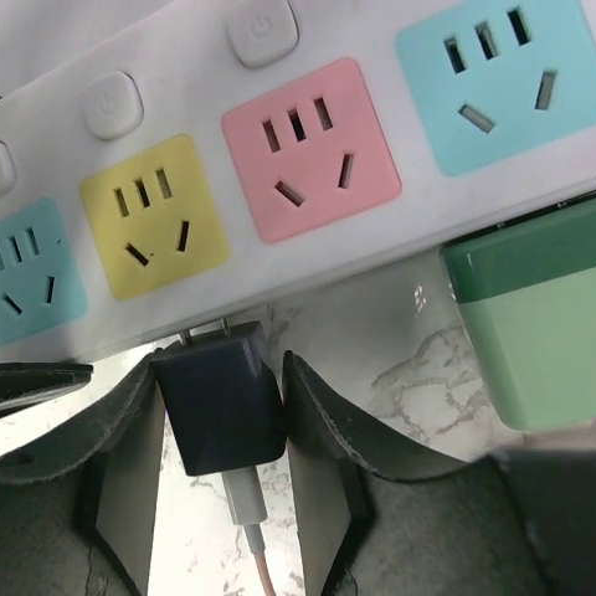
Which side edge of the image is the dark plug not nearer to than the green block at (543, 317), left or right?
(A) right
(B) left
A

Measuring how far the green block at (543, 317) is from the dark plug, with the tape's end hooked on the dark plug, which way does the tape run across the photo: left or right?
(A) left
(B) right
B

